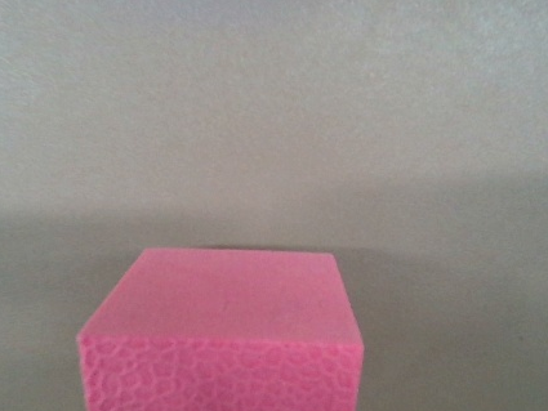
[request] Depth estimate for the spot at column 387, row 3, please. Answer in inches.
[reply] 6.6
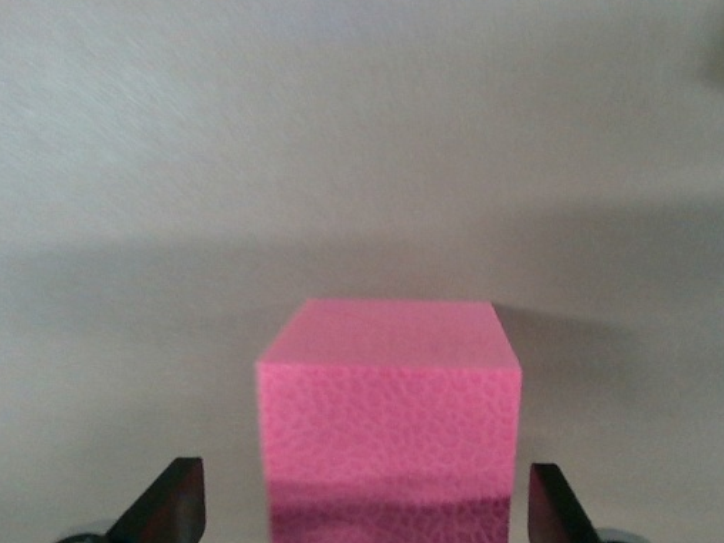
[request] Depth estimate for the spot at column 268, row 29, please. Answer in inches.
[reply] 6.5
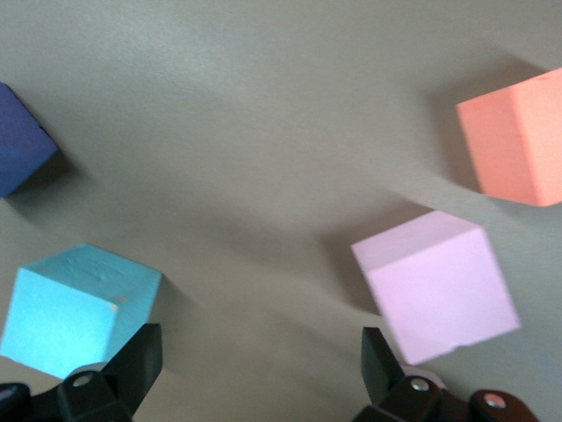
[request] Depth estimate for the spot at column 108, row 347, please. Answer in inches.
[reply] 7.8
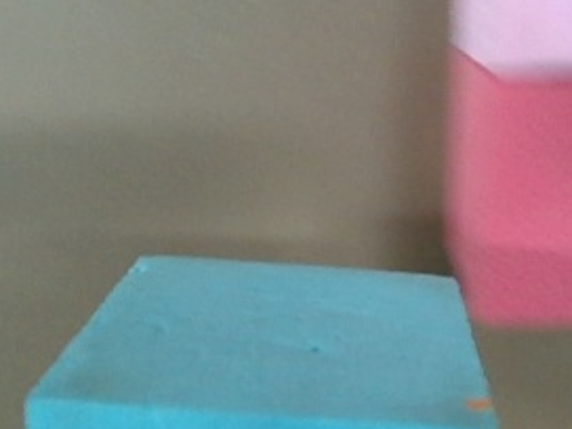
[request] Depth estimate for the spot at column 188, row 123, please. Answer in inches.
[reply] 9.8
